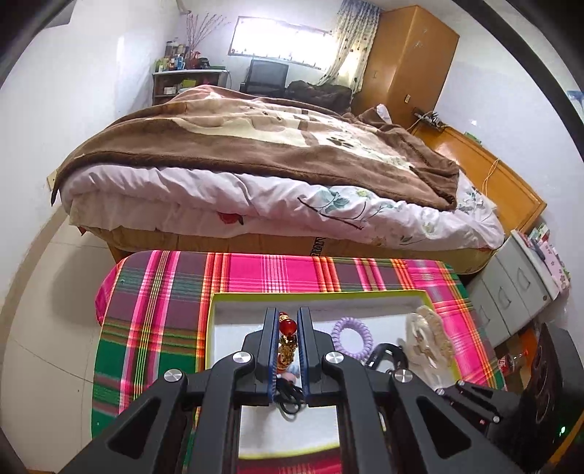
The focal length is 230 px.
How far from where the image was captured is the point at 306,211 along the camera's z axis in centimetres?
53.5

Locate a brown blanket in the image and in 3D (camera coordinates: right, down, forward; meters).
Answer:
(255, 146), at (-0.109, -0.353, 0.660)

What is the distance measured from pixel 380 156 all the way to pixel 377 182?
14.99 inches

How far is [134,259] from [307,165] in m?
0.554

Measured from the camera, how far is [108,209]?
42.4 centimetres

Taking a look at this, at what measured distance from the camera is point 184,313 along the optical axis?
0.215 m

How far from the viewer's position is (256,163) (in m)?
0.554

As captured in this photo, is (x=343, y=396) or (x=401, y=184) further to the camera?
(x=401, y=184)

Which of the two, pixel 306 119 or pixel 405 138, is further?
pixel 405 138

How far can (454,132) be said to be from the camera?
127.0cm

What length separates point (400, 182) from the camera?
82.3 cm

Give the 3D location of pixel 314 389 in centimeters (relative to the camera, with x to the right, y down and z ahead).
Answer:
(0.9, 4.7, 6.8)

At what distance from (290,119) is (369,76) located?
1707 millimetres

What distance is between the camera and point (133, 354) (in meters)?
0.166

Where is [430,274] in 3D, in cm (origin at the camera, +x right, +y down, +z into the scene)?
(26.3, 3.5, 35.7)

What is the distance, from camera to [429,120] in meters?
1.430

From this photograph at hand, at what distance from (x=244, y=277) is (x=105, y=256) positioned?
909 mm

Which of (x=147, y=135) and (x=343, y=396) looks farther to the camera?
(x=147, y=135)
